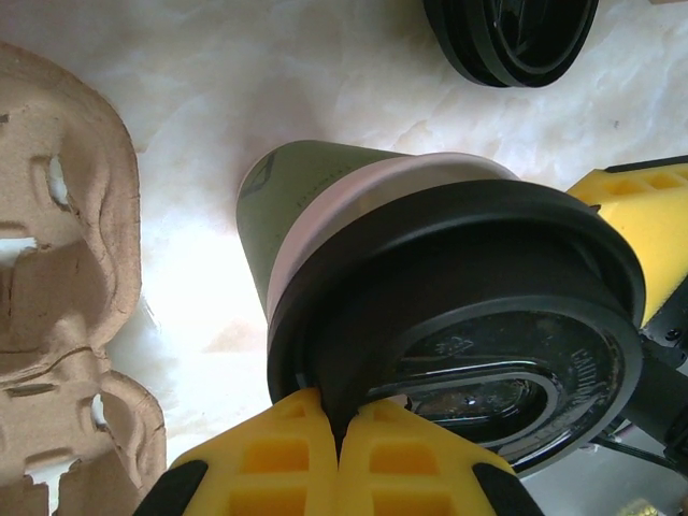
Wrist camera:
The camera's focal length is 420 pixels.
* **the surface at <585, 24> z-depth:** 19 cm.
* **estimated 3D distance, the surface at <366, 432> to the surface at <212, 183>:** 14 cm.
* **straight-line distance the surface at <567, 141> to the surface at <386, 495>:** 27 cm.
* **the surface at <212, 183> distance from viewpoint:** 19 cm.
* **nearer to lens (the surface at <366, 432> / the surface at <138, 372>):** The surface at <366, 432>.
